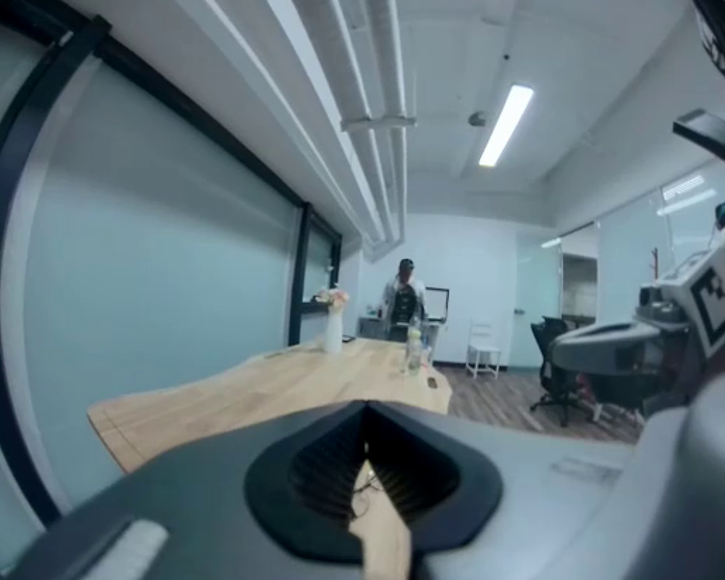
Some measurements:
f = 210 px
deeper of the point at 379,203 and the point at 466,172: The point at 466,172.
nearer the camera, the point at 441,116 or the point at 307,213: The point at 307,213.
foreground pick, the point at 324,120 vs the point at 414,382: The point at 414,382.
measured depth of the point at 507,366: 2.96 m.
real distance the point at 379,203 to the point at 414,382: 1.91 m.
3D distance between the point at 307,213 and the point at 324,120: 0.77 m.
